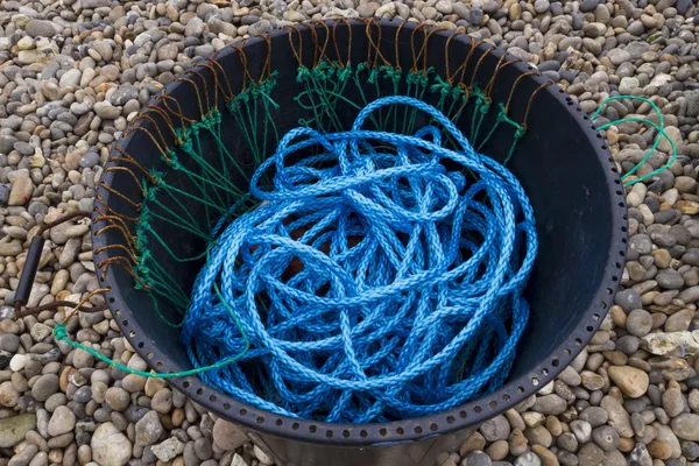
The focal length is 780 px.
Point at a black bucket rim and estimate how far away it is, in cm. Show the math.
Position in the image: (404, 425)
Endpoints: (148, 360), (623, 258)
Apparent span = √((623 − 148)² + (360 − 258)²) = 486 px
Actual span ≈ 38.2 cm
Depth = focal length × actual span / apparent span = 780 × 38.2 / 486 = 61.3 cm
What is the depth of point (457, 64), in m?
0.850
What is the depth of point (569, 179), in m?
0.773
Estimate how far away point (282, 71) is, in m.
0.882
